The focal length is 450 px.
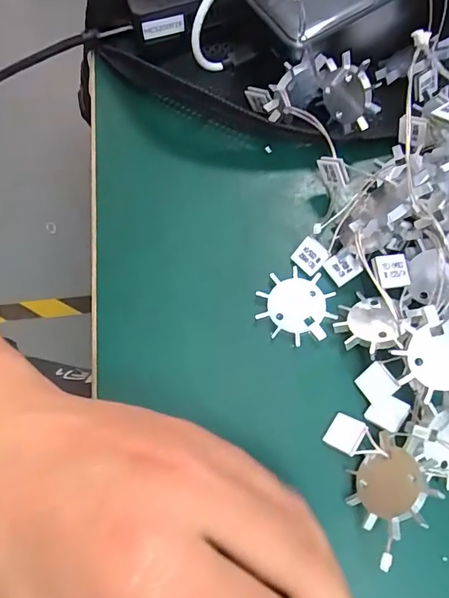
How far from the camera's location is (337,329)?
0.22 metres

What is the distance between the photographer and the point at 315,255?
0.23 meters

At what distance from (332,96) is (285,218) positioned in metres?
0.07

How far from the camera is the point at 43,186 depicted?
1.428 feet

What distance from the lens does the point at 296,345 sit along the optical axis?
225 millimetres

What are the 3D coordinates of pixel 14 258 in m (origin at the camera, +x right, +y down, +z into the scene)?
(-0.233, -0.045, 0.504)

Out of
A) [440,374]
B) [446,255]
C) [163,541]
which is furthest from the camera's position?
[446,255]

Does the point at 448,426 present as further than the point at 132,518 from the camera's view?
Yes

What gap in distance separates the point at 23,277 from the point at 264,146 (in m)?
0.37

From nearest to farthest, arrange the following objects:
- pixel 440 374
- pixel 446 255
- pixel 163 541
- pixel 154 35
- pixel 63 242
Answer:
pixel 163 541
pixel 440 374
pixel 446 255
pixel 154 35
pixel 63 242

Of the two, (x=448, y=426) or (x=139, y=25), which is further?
(x=139, y=25)

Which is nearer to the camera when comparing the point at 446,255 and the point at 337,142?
the point at 446,255

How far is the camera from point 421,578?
0.19 metres

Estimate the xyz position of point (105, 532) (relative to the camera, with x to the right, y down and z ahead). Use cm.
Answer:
(-3.5, 6.9, 13.4)

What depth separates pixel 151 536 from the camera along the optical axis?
0.13m

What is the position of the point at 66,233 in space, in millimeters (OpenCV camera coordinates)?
(-173, -72, 498)

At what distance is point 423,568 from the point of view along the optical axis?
19.5 cm

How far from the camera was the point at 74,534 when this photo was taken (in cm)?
13.6

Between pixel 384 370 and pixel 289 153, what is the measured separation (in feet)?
0.45

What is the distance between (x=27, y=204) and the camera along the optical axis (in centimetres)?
45.1

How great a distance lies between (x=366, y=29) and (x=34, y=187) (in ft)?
1.06

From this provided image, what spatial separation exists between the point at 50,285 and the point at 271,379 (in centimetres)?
39.5

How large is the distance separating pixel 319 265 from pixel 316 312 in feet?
0.08
